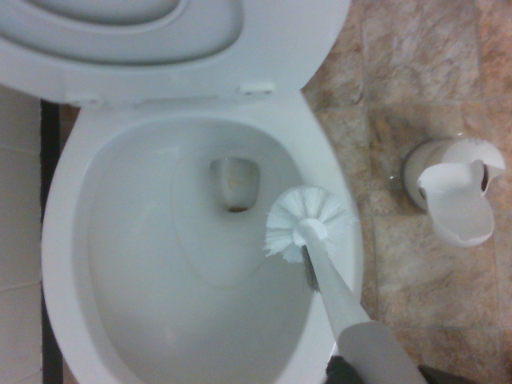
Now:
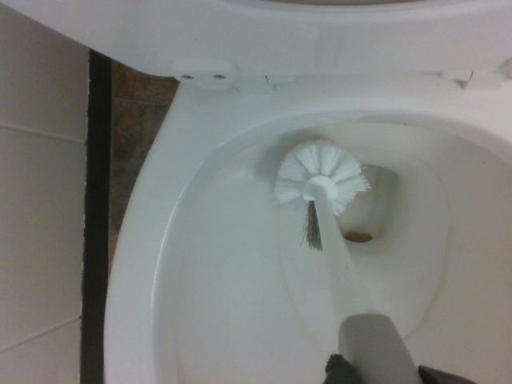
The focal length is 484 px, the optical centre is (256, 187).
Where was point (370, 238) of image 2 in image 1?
[246, 209]
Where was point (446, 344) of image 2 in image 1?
[276, 269]
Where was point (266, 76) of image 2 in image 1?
[124, 100]
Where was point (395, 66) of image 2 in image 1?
[187, 92]
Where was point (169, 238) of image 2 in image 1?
[77, 200]
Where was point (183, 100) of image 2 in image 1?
[82, 116]
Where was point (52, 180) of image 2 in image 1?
[13, 182]
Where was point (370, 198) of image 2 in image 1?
[246, 182]
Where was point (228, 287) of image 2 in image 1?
[128, 239]
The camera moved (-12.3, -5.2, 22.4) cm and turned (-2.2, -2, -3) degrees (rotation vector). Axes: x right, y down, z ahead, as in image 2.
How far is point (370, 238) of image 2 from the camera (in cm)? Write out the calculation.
Same point in image 1: (246, 209)
Lens distortion: small
With the camera's turn undone = (246, 209) rotated by (2.2, 2, 3) degrees = (262, 190)
Disparity in x = 262 − 370 = -108 px
Pixels from centre = 262 − 256 = 6 px
Depth = (focal length × move right − pixels from centre × move ahead) ÷ disparity = (484 × (-12.3) − 6 × 22.4) ÷ (-108) = (-5953.2 − 134.4) ÷ (-108) = -6087.6 ÷ (-108) = 56.4 cm
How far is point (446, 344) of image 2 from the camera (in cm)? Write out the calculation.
Same point in image 1: (276, 269)
Lens distortion: small
With the camera's turn undone = (276, 269) rotated by (2.2, 2, 3) degrees = (289, 252)
Disparity in x = 289 − 446 = -157 px
Pixels from centre = 289 − 256 = 33 px
Depth = (focal length × move right − pixels from centre × move ahead) ÷ disparity = (484 × (-12.3) − 33 × 22.4) ÷ (-157) = (-5953.2 − 739.2) ÷ (-157) = -6692.4 ÷ (-157) = 42.6 cm
